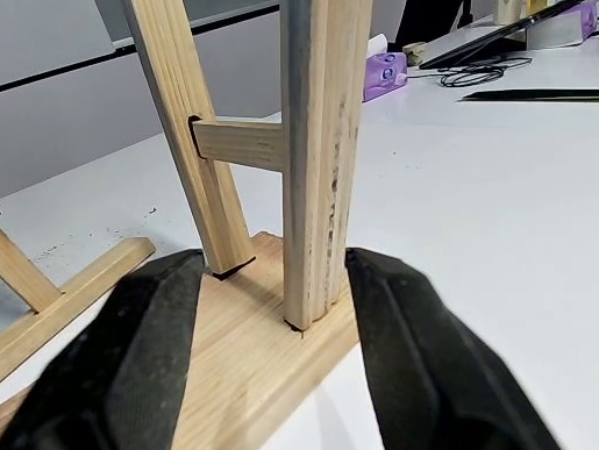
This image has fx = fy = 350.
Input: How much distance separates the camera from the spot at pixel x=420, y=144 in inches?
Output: 18.3 in
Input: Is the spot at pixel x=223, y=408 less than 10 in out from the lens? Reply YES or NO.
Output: YES
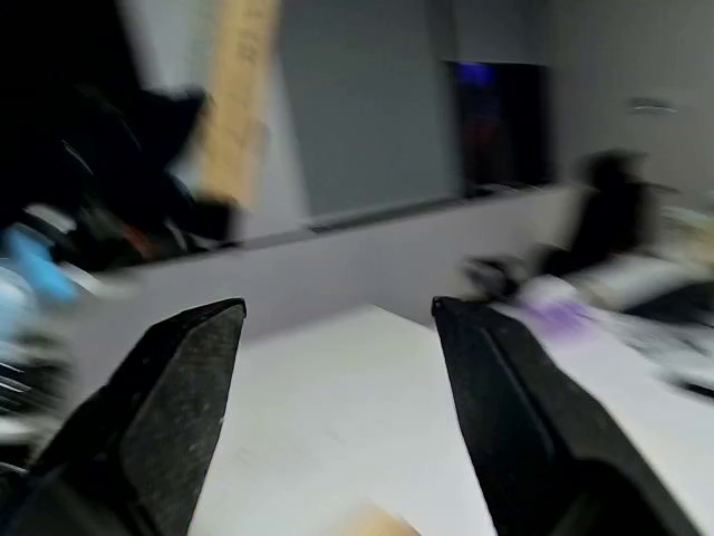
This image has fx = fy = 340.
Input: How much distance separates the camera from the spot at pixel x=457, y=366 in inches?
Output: 3.3 in
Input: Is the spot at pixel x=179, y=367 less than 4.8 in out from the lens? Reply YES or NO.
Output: YES
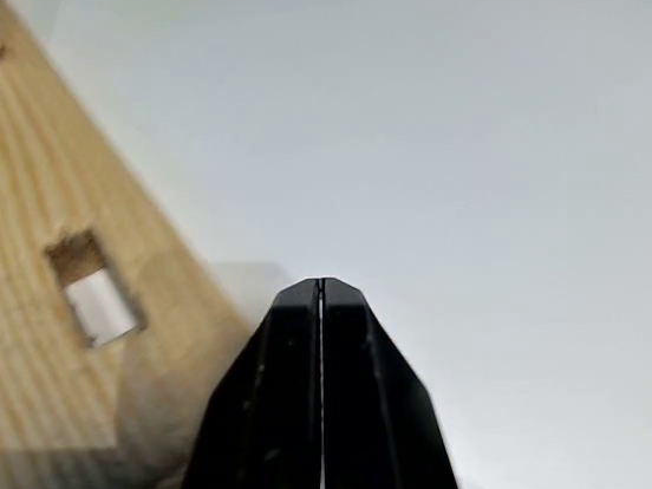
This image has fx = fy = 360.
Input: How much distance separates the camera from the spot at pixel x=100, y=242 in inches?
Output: 4.4 in
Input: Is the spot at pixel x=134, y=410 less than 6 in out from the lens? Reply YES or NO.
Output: YES
